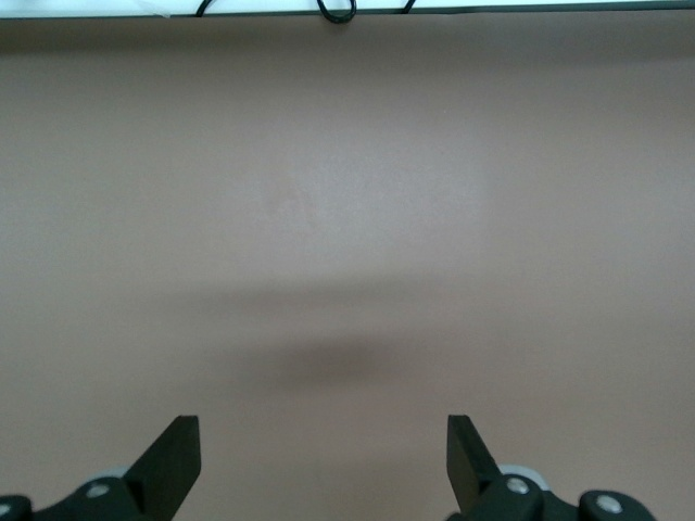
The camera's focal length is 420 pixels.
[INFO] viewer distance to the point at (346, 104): 454mm
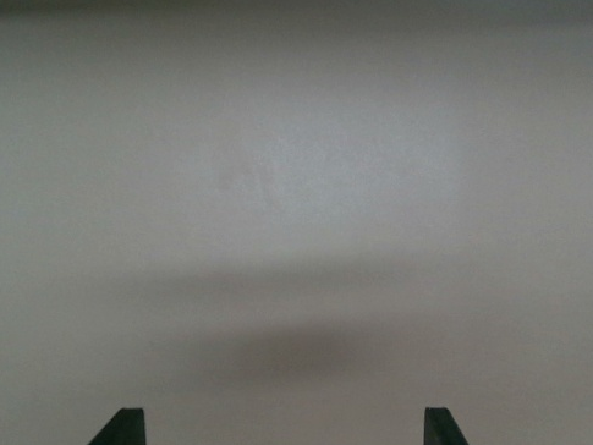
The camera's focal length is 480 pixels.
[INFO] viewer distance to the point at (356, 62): 467mm
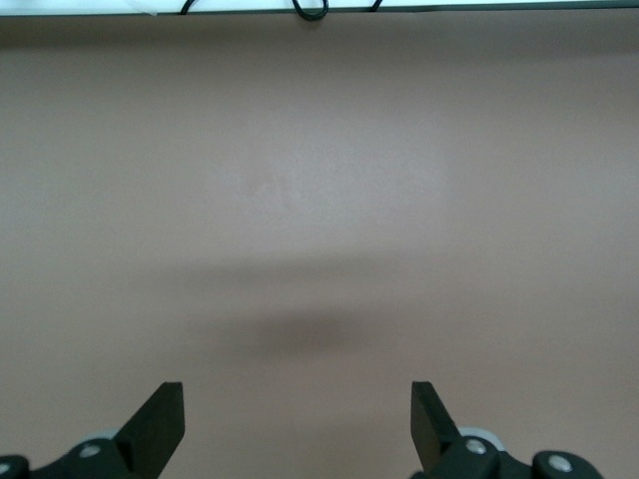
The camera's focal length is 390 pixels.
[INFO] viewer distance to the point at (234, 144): 455mm
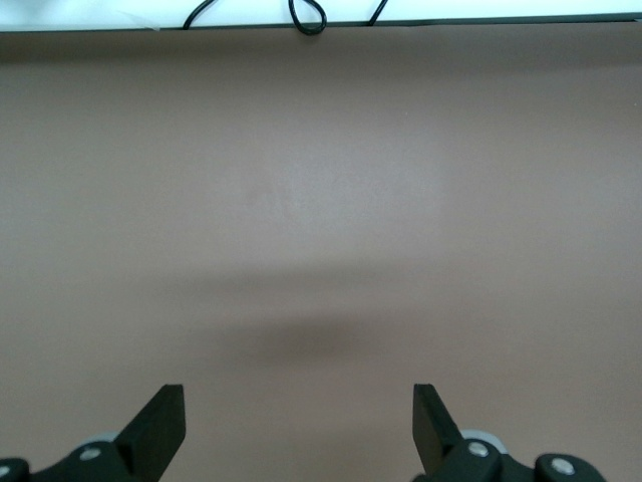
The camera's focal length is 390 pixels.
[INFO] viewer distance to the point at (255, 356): 487mm
